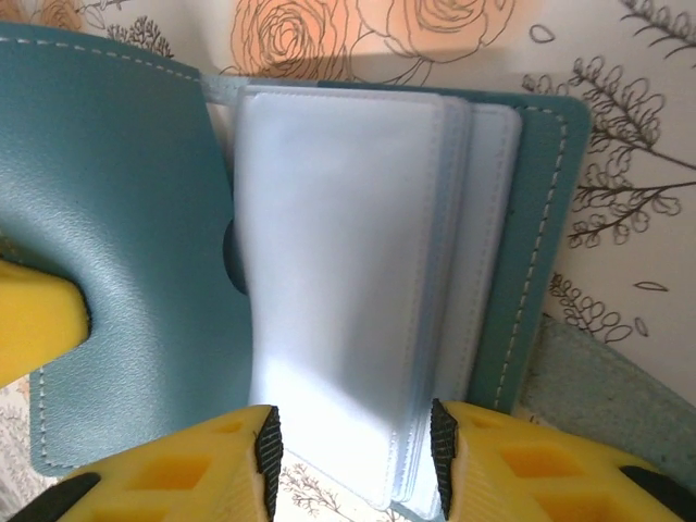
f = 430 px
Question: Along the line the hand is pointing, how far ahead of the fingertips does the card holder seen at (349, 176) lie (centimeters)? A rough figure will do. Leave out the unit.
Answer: 2

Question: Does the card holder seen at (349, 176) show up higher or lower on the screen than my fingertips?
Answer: higher

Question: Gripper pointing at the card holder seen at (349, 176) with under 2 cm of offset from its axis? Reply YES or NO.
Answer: NO

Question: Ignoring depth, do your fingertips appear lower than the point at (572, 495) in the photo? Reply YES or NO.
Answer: NO

